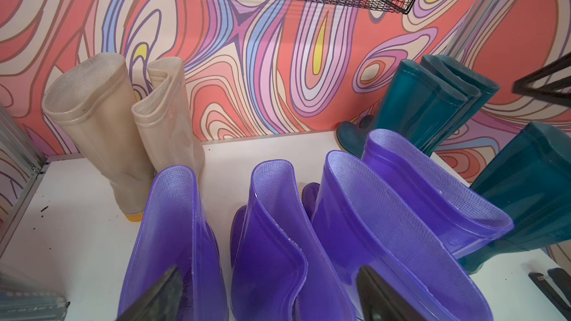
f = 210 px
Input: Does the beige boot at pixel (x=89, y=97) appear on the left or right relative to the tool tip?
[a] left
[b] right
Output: a
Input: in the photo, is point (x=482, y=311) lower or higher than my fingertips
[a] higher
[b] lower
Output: b
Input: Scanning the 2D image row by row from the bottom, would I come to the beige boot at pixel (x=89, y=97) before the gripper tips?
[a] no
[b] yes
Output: a
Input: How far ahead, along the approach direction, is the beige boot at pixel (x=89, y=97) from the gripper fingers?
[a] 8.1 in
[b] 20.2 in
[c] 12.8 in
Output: a
